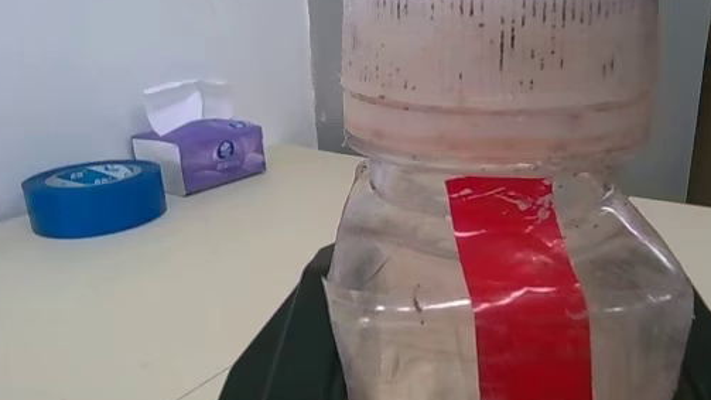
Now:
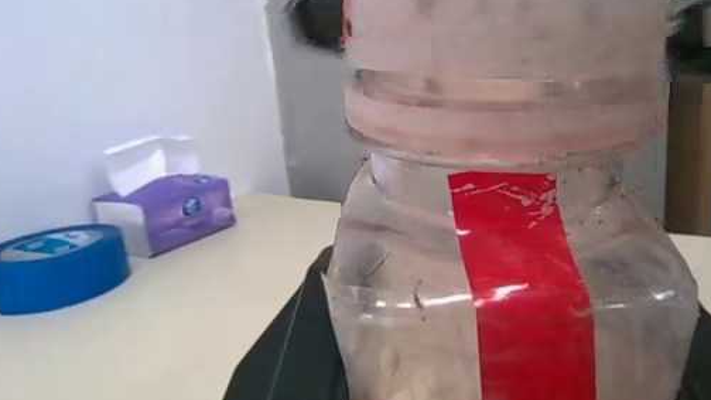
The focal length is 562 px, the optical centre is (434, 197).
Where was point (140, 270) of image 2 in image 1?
[175, 207]
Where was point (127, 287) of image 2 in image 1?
[163, 222]
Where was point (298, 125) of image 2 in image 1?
[331, 79]
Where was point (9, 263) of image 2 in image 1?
[53, 189]
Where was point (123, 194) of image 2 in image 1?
[161, 133]
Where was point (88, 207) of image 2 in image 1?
[127, 143]
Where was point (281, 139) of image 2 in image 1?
[313, 92]
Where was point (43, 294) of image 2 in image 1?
[84, 221]
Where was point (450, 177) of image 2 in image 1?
moved
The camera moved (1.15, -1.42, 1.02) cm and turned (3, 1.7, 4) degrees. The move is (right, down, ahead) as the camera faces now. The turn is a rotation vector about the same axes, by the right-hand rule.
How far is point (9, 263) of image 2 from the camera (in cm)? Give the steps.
In image 1: (53, 189)
Lens distortion: too large to triangulate
Depth by eye ≈ 48.1 cm
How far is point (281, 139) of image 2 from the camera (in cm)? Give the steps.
In image 1: (313, 92)
Lens distortion: small
Corrected for the turn = (313, 92) rotated by (-3, -1.7, -4) degrees = (290, 131)
Shift in x = 290 - 281 = 9 px, too small to triangulate
Depth by eye ≈ 88.4 cm
